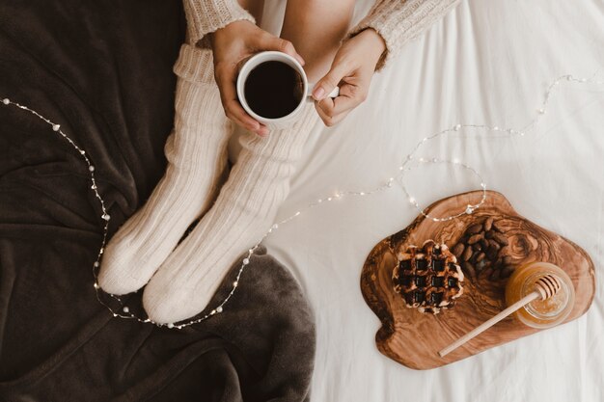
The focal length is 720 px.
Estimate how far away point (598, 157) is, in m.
0.910
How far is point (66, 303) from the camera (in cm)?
92.7
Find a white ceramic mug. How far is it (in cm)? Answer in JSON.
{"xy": [288, 62], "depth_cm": 68.5}
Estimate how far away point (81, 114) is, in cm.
93.2
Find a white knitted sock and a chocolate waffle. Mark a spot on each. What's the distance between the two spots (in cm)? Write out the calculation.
White knitted sock: at (178, 179), depth ≈ 92.1 cm
Chocolate waffle: at (427, 277), depth ≈ 85.4 cm
Offset across the image ≈ 33.1 cm
Depth offset = 92.1 - 85.4 = 6.7 cm
Straight-line distance = √(offset across the image² + depth offset²) = √(33.1² + 6.7²) = 33.8 cm
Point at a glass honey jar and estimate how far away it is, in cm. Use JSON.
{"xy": [540, 307], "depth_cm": 81.2}
